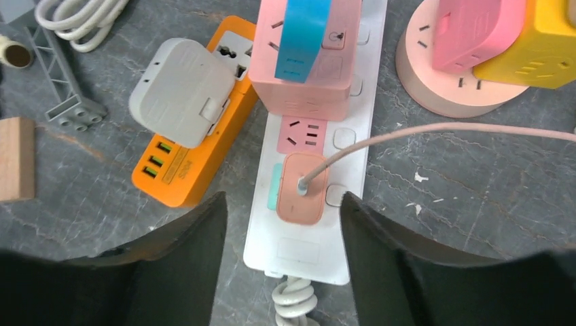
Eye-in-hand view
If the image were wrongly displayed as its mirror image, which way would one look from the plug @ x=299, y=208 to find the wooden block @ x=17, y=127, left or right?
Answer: Right.
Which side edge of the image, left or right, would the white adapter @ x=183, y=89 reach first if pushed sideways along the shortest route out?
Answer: Left.
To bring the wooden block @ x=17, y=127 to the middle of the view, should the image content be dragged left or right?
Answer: Right.
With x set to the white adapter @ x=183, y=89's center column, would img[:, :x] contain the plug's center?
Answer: No.
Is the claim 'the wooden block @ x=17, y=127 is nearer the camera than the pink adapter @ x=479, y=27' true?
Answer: No.
